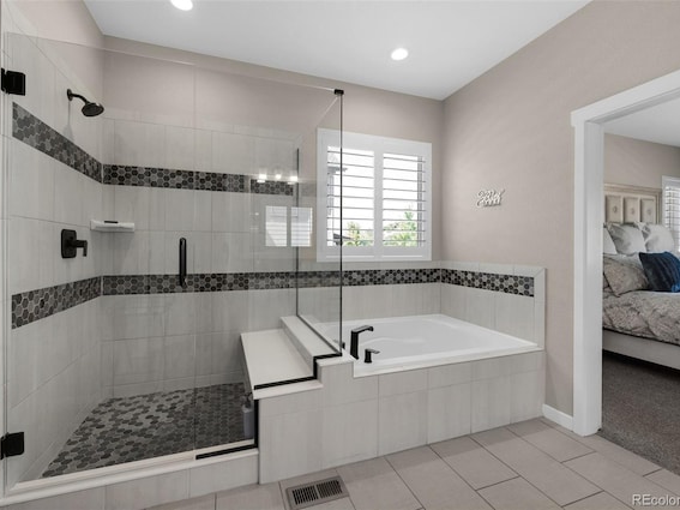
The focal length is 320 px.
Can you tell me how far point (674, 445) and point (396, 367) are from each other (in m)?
1.71

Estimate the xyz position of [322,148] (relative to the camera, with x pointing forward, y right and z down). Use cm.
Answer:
(231, -13, -76)

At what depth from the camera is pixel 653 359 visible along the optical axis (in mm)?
3178

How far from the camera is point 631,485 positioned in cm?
165

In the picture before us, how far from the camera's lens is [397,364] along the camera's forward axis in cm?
198

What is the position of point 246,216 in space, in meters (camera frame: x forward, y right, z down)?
(2.14, -0.63, -0.26)

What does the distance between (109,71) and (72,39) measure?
0.76 ft

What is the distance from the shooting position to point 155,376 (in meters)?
1.98

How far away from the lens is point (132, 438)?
170cm

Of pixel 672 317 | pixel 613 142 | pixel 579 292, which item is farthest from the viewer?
pixel 613 142

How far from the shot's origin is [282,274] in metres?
2.37

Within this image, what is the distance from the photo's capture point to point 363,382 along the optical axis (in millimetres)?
1838

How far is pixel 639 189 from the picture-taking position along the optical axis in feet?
15.0

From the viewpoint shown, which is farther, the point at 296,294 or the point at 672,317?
the point at 672,317

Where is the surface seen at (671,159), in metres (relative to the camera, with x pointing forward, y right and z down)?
(4.91, 4.78, -1.39)

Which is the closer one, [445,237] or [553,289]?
[553,289]

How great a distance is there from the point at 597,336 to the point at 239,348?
233cm

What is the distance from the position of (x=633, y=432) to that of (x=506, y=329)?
0.91 metres

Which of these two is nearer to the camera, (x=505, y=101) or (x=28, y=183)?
(x=28, y=183)

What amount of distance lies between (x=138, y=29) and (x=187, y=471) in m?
2.83

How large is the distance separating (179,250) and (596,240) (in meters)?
2.59

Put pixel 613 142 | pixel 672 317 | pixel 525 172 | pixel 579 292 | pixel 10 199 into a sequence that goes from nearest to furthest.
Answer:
pixel 10 199 → pixel 579 292 → pixel 525 172 → pixel 672 317 → pixel 613 142

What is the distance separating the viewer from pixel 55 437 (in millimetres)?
1571
